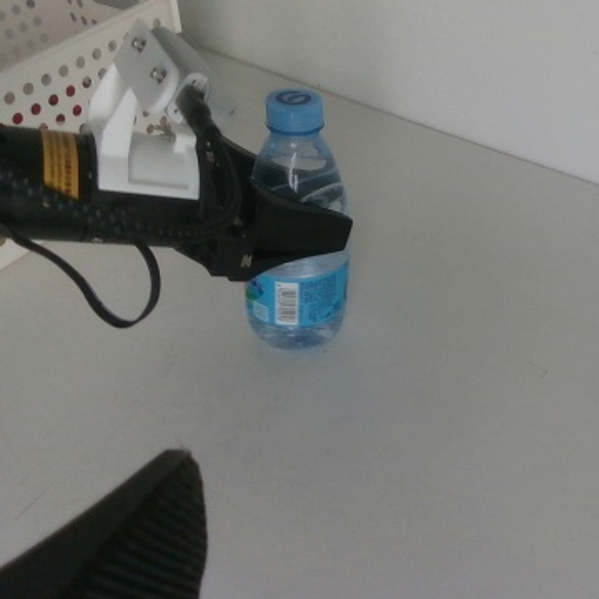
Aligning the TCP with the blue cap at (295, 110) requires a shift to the left.
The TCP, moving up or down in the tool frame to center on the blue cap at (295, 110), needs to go 3cm up.
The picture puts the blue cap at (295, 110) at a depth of 40cm.
